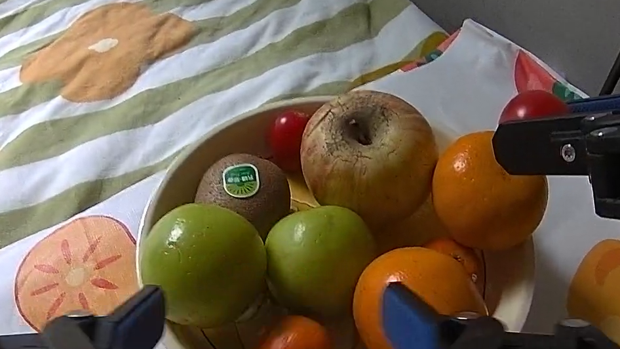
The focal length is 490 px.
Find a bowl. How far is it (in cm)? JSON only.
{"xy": [521, 291], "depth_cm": 20.6}
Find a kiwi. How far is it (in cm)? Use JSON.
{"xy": [242, 183], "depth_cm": 24.4}
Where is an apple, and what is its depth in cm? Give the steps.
Position in the image: (366, 155)
Opposite edges: (309, 121), (430, 191)
Size in the image = √((430 - 309)² + (191 - 121)²) = 140 px
Physical size ≈ 7.1 cm
Depth = focal length · physical size / size in the image = 490 · 7.1 / 140 = 24.9 cm
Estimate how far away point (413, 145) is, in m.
0.229
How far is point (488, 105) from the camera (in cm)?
34.4
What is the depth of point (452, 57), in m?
0.378
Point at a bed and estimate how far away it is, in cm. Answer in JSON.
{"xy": [72, 35], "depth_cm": 77.6}
